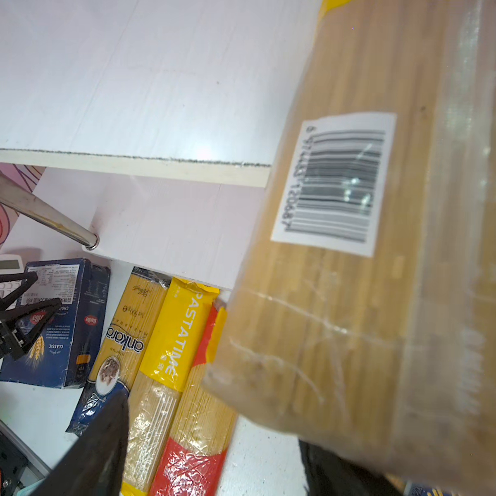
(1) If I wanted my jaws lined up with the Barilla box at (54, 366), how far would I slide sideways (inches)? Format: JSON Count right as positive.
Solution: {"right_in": -10.0}
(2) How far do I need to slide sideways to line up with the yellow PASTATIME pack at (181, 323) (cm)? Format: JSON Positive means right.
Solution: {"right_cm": -5.3}
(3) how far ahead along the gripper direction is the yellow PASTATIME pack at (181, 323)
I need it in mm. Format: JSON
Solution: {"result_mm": 290}
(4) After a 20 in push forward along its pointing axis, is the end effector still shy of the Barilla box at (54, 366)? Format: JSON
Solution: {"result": false}
